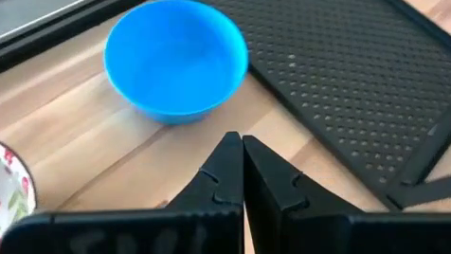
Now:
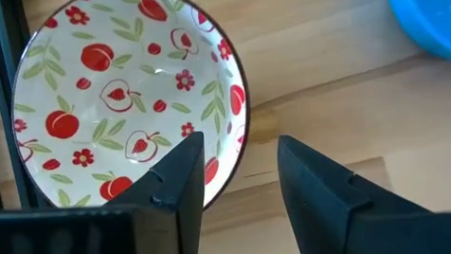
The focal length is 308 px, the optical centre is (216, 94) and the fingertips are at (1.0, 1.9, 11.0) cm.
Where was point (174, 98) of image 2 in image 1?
out of view
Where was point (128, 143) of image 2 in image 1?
out of view
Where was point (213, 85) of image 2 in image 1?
[17, 196]
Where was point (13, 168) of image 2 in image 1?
out of view
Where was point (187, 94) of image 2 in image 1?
out of view
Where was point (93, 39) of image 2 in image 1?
out of view
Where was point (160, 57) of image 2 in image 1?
out of view
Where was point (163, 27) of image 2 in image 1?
out of view
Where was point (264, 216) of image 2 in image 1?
out of view
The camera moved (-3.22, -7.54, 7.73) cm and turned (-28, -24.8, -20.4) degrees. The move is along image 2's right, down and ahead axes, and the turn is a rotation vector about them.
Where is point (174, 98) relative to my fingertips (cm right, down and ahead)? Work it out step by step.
In image 1: out of view, so can't triangulate
Depth ≈ 19.3 cm
Right of the camera = (x − centre x) × depth ÷ focal length = (174 − 216) × 19.3 ÷ 308 = -2.6 cm
Down from the camera = (y − centre y) × depth ÷ focal length = (98 − 94) × 19.3 ÷ 308 = 0.3 cm
From the fingertips = (right, down, depth) − fingertips = (-2.6, 0.3, 19.3) − (1.0, 1.9, 11.0) = (-3.6, -1.6, 8.3) cm
Would closing now pinch that exact spot? no
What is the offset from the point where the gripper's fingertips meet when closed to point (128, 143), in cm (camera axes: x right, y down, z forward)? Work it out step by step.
In image 1: out of view, so can't triangulate
Depth ≈ 19.1 cm
Right of the camera = (x − centre x) × depth ÷ focal length = (128 − 216) × 19.1 ÷ 308 = -5.5 cm
Down from the camera = (y − centre y) × depth ÷ focal length = (143 − 94) × 19.1 ÷ 308 = 3.0 cm
From the fingertips = (right, down, depth) − fingertips = (-5.5, 3.0, 19.1) − (1.0, 1.9, 11.0) = (-6.5, 1.1, 8.1) cm
Would closing now pinch that exact spot? no
